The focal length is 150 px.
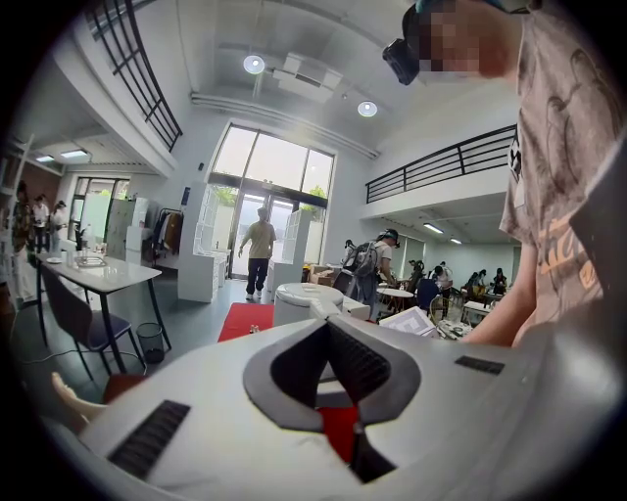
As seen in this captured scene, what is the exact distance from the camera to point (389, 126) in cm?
331.0

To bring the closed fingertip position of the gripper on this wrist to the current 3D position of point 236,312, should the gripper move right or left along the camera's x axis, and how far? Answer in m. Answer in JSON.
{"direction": "left", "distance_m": 0.371}

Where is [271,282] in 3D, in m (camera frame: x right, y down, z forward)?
(-0.850, 0.613, 2.503)

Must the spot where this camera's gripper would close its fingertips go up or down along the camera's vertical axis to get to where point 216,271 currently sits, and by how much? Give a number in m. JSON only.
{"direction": "down", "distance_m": 0.303}

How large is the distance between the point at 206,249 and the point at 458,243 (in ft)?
23.476

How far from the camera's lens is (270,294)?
8.411 feet

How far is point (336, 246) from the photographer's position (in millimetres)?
3954

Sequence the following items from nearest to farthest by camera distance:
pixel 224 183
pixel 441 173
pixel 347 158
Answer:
1. pixel 441 173
2. pixel 224 183
3. pixel 347 158

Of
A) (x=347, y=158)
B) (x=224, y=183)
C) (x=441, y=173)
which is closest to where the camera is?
(x=441, y=173)

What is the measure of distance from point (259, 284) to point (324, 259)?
1.792 m

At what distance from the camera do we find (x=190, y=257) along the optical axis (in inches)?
65.23

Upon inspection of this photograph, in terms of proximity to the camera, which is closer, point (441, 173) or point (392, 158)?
point (441, 173)

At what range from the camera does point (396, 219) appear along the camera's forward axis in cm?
427.5

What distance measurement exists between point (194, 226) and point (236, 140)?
2797mm

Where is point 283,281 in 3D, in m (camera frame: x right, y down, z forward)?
(-0.639, 0.592, 2.516)

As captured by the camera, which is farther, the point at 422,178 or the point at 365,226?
the point at 365,226

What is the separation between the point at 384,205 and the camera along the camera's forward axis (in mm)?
3606

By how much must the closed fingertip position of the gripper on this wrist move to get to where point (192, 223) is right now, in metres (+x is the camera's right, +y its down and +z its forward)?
(-1.783, -0.391, 1.560)

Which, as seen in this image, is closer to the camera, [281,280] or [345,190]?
[281,280]

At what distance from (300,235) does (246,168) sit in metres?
2.275

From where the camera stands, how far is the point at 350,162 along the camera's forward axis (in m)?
4.043

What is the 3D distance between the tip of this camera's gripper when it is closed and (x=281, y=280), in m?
2.541

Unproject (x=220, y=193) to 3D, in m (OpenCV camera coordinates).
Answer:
(-2.328, -1.286, 2.978)

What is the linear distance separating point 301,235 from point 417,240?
4.775m

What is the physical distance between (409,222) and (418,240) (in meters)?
1.412

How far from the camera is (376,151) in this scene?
156.10 inches

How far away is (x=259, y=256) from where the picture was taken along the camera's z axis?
2509 millimetres
